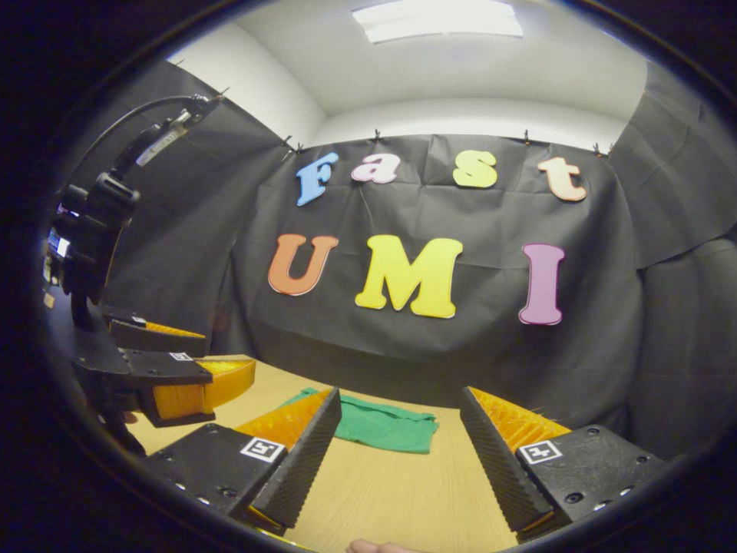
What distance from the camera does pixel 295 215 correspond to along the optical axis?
1.134 metres

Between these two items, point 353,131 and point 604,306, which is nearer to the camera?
point 604,306

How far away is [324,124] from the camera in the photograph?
2.080m

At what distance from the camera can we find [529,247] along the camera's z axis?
694 millimetres

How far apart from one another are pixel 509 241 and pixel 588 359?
0.564 metres

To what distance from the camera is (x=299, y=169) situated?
4.237ft

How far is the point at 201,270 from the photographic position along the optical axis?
937 mm

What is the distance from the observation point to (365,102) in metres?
1.934

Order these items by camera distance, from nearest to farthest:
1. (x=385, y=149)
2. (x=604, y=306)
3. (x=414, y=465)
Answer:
(x=414, y=465)
(x=604, y=306)
(x=385, y=149)

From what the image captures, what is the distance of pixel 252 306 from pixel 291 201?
0.625m

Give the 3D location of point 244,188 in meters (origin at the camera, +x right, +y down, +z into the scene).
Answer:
(-0.699, -0.542, 1.146)

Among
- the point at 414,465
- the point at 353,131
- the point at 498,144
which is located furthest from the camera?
the point at 353,131

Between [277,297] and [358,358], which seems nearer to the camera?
[358,358]

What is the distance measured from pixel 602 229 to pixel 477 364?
0.769 m

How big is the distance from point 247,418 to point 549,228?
1.142 meters

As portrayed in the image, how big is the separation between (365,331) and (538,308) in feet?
1.904

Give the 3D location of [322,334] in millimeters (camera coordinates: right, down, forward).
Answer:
(-171, 233, 850)

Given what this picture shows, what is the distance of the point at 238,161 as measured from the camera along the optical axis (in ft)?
3.605

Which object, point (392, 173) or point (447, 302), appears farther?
point (392, 173)

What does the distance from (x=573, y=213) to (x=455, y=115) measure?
57.45 inches

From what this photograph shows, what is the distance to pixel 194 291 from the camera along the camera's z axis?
896 millimetres

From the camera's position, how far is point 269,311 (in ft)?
3.121

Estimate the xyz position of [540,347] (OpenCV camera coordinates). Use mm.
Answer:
(541, 260, 614)
